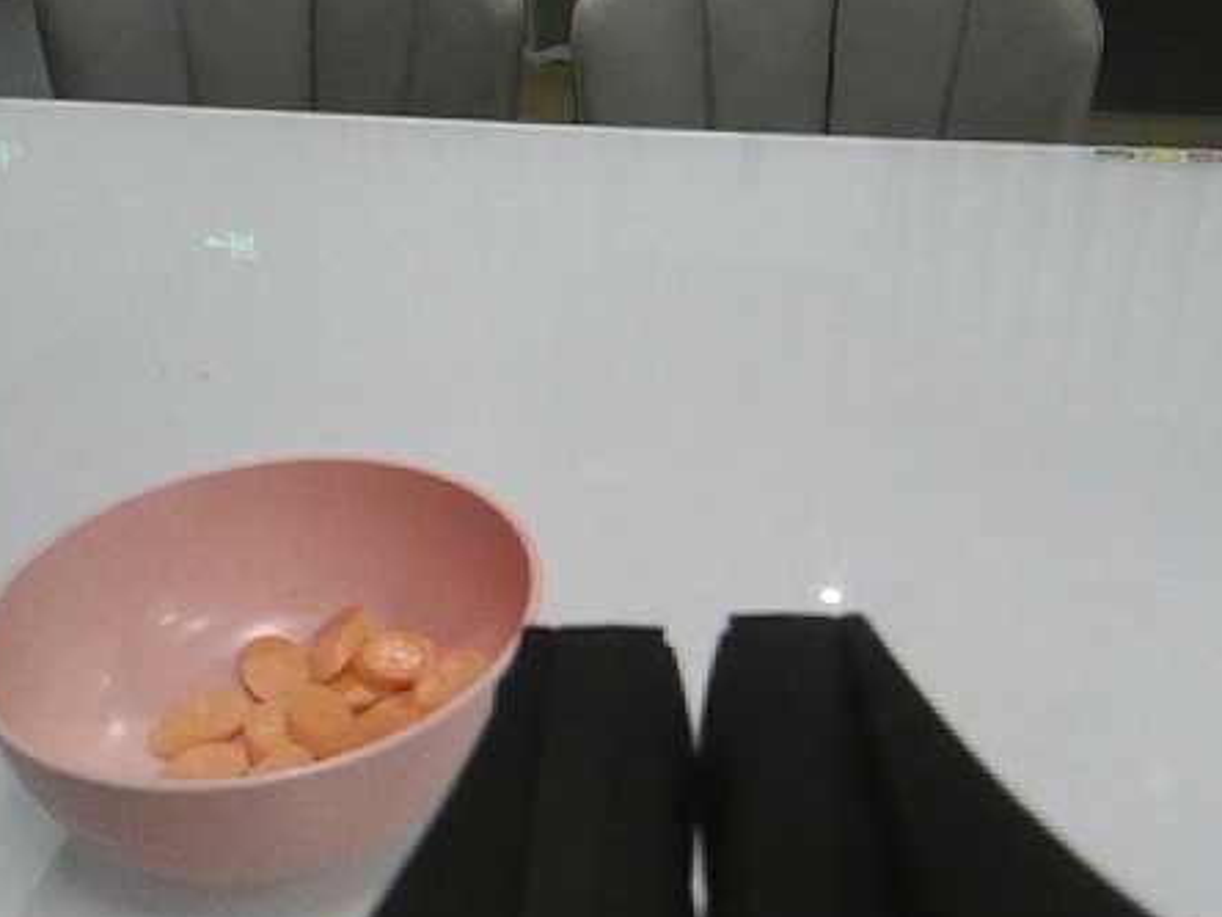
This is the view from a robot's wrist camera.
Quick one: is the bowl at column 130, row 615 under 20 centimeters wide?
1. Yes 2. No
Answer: 1
